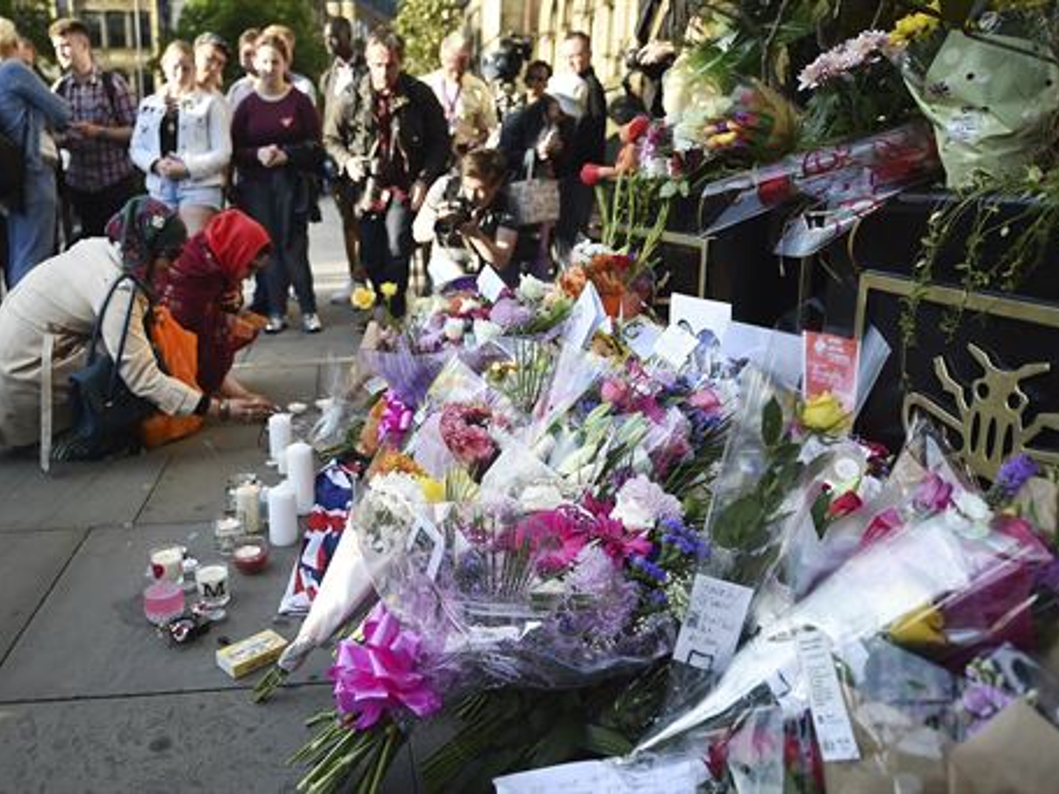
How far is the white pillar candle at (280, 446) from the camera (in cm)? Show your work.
Endpoints: (280, 412), (280, 472)
Actual size ≈ 26.2 cm
Size in the image = 472 - 412 = 60 px
Focal length ≈ 950 px
Depth = focal length × actual size / size in the image = 950 × 26.2 / 60 = 414.8 cm
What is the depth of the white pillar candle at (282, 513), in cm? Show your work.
Endpoints: (282, 481), (286, 546)
Actual size ≈ 23.1 cm
Size in the image = √((286 - 282)² + (546 - 481)²) = 65 px
Depth = focal length × actual size / size in the image = 950 × 23.1 / 65 = 337.6 cm
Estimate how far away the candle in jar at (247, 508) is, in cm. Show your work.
Endpoints: (246, 482), (251, 533)
Actual size ≈ 18.5 cm
Size in the image = √((251 - 246)² + (533 - 482)²) = 51 px
Depth = focal length × actual size / size in the image = 950 × 18.5 / 51 = 344.6 cm
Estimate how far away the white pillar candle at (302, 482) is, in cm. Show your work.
Endpoints: (298, 441), (303, 515)
Actual size ≈ 27.6 cm
Size in the image = √((303 - 298)² + (515 - 441)²) = 74 px
Depth = focal length × actual size / size in the image = 950 × 27.6 / 74 = 354.3 cm
